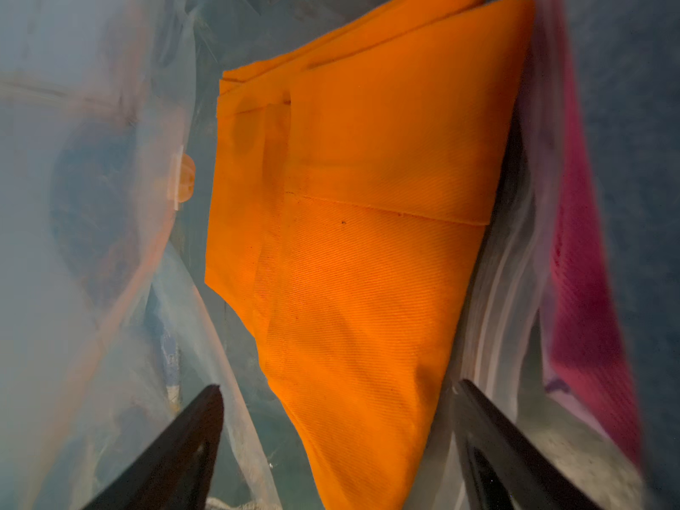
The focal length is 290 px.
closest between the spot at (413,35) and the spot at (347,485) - the spot at (413,35)
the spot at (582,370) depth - 9.7cm
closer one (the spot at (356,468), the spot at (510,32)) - the spot at (510,32)
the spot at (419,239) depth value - 13.3cm
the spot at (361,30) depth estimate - 14.7cm
